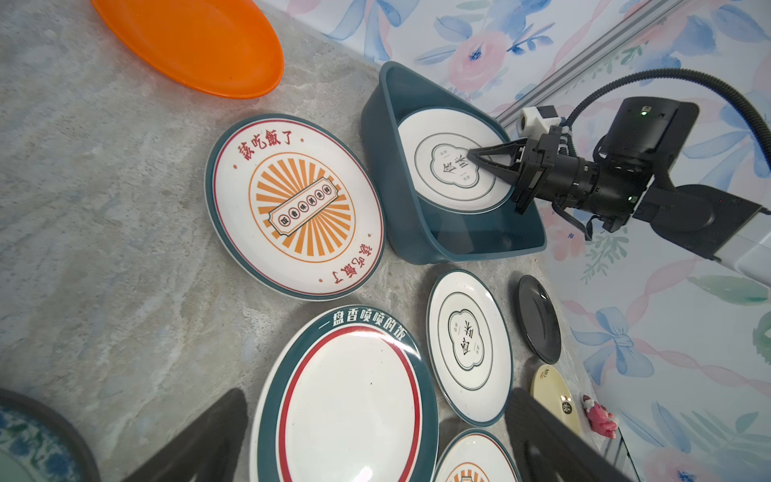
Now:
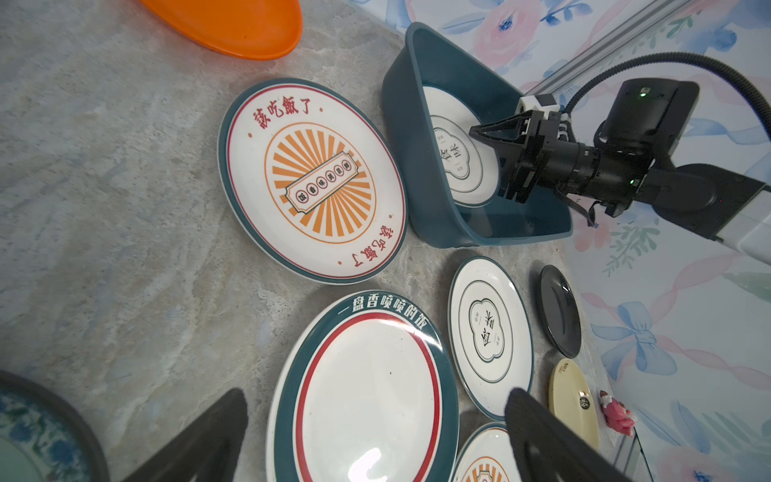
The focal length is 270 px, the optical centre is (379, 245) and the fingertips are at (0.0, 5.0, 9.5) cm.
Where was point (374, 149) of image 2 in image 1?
[352, 174]
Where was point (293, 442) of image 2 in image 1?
[276, 451]
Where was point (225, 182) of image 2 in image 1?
[210, 210]
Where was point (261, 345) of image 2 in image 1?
[245, 360]
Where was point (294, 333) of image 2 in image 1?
[277, 348]
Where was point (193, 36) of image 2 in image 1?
[182, 81]
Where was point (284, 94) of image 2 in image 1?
[266, 128]
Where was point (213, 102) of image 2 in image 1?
[200, 138]
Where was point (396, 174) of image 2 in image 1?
[374, 197]
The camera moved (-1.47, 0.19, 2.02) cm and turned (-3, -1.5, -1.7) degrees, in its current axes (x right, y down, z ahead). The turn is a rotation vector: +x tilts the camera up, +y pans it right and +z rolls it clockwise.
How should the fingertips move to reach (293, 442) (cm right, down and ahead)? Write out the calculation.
Same point in image 1: (276, 451)
Lens distortion: small
With the camera's turn undone = (276, 451) rotated by (3, 1.5, 1.7) degrees = (282, 425)
Disparity in y = 425 - 442 = -17 px
Pixels from centre = 425 - 245 = 180 px
Depth = (focal length · move down - pixels from centre · move ahead) / disparity = (270 · 0.19 - 180 · 2.02) / (-17) = (51.3 - 363.6) / (-17) = -312.3 / (-17) = 18.4 cm
Right of the camera ≈ -5.9 cm
Down from the camera ≈ 12.6 cm
Offset = (right, down, depth) - fingertips = (-5.9, 12.6, 18.4) - (0.0, 5.0, 9.5) = (-5.9, 7.6, 8.9) cm
Between the fingers? no
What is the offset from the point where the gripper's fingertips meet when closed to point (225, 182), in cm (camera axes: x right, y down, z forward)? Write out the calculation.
Same point in image 1: (210, 210)
Lens distortion: small, but non-square pixels can throw off triangulation
Estimated depth ≈ 18.4 cm
Right of the camera ≈ -10.6 cm
Down from the camera ≈ -4.0 cm
Offset = (right, down, depth) - fingertips = (-10.6, -4.0, 18.4) - (0.0, 5.0, 9.5) = (-10.6, -9.0, 8.9) cm
Between the fingers? no
